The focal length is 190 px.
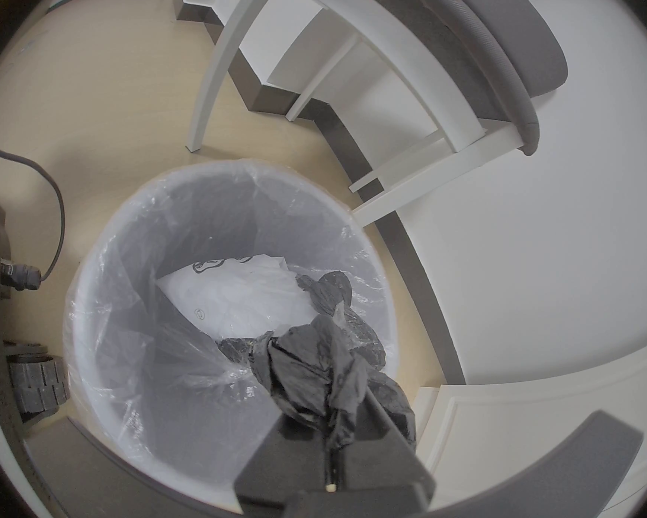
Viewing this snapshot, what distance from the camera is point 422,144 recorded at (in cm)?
45.2

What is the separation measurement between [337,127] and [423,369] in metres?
0.972

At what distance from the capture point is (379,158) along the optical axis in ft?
1.913

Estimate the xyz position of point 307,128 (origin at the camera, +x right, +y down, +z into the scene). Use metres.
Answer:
(-0.061, -0.475, 0.623)

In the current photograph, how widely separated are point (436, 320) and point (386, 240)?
38.0cm

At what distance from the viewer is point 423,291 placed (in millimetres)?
670

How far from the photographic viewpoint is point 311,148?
0.594 meters

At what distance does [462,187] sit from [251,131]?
0.614m

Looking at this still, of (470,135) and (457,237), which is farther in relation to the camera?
(457,237)

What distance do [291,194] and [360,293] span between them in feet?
0.370

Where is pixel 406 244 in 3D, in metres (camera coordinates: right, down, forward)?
(0.293, -0.053, 0.648)

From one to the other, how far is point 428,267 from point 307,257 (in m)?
0.579

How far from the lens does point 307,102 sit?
553mm

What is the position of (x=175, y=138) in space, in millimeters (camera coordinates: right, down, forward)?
(-318, -259, 311)

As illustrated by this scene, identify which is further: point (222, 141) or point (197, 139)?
point (222, 141)

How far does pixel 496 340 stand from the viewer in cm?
53.1

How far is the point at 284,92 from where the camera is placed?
46.3cm

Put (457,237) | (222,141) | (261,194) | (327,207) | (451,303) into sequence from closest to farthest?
(261,194)
(327,207)
(222,141)
(457,237)
(451,303)

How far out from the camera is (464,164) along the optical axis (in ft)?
0.543

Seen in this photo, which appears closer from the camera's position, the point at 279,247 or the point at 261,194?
the point at 261,194

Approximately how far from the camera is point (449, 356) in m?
0.687

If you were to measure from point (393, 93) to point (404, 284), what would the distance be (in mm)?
667

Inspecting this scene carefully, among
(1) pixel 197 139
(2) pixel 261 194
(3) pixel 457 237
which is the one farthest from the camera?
(3) pixel 457 237
